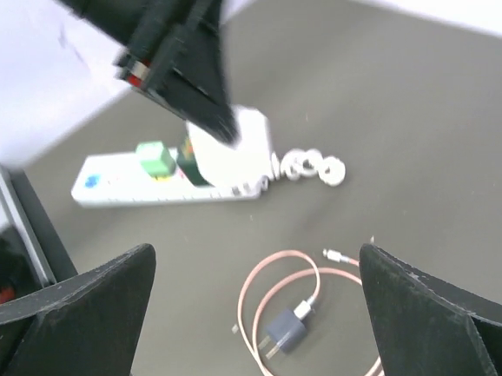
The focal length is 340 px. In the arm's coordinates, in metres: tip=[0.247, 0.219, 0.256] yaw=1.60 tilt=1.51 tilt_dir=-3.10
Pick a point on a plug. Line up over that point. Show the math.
Plug: at (287, 331)
Going straight down, the gripper lands at: (317, 364)
Offset right in the image ≈ -0.024 m
Offset up in the image ≈ 0.027 m
Image right, in the arm's axes = (cos(yaw), sin(yaw)) = (cos(1.60), sin(1.60)) = (-0.029, 1.000)
Image up, in the arm's axes = (-sin(yaw), cos(yaw)) = (-1.000, -0.029)
Move = offset right × image right + offset up × image up = -0.024 × (-0.029, 1.000) + 0.027 × (-1.000, -0.029) = (-0.026, -0.025) m
New position = tip + move = (0.247, 0.219) + (-0.026, -0.025) = (0.221, 0.194) m
Distance to move = √((-0.026)² + (-0.025)²) = 0.036 m
Lined up before the move (within 0.02 m)? 0.036 ≥ 0.02, so no
